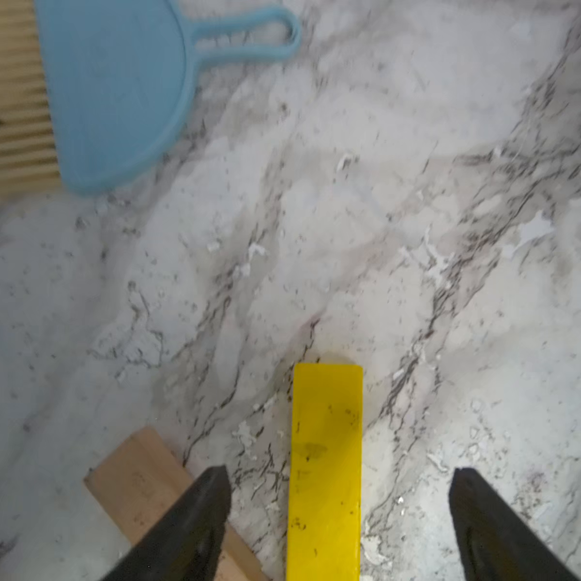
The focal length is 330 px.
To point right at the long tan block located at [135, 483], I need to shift 81 millimetres left and 32 millimetres down.
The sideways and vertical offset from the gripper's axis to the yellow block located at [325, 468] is 5 millimetres left and 34 millimetres down.
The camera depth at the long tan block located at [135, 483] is 129 millimetres.
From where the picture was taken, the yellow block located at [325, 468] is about 136 millimetres away.
